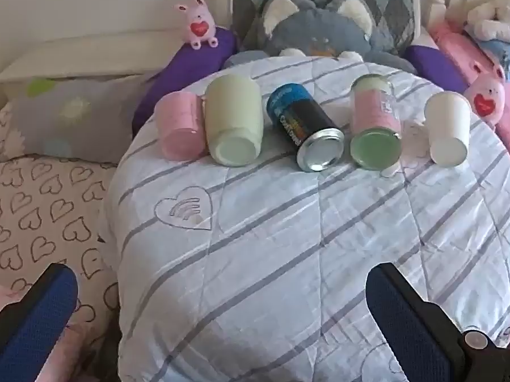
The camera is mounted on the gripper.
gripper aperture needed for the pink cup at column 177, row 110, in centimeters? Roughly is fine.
6 centimeters
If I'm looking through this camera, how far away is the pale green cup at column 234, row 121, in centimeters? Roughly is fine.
I'd say 40 centimeters.
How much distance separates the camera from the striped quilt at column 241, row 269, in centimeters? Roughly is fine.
32 centimeters.
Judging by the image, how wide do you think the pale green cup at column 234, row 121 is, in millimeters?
Maybe 69 millimeters.
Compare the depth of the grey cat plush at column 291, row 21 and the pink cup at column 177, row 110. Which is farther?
The grey cat plush is farther.
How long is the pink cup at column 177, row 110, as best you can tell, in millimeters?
It measures roughly 88 millimeters.
